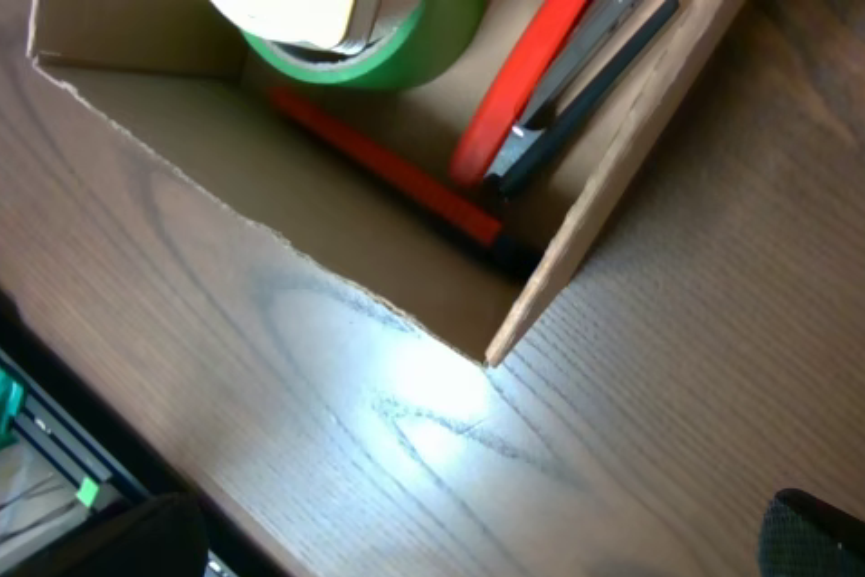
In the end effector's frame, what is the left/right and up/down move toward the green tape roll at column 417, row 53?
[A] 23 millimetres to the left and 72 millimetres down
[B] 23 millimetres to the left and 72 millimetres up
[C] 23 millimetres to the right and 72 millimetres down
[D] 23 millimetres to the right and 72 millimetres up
B

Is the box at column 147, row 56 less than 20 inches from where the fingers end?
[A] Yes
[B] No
A

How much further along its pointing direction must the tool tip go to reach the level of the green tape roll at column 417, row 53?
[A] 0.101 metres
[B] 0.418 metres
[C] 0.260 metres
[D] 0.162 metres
D

